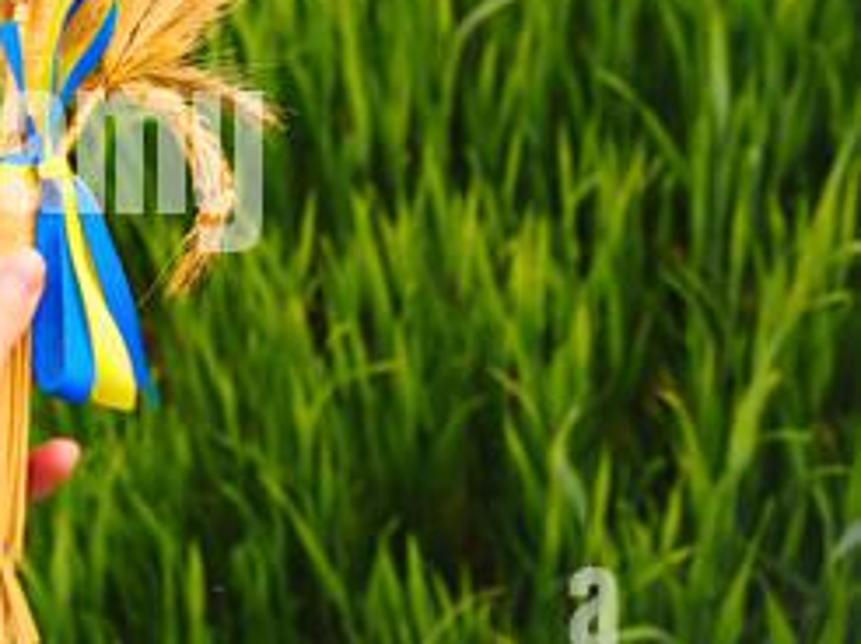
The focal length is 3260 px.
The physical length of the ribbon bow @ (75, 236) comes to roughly 0.16 metres.
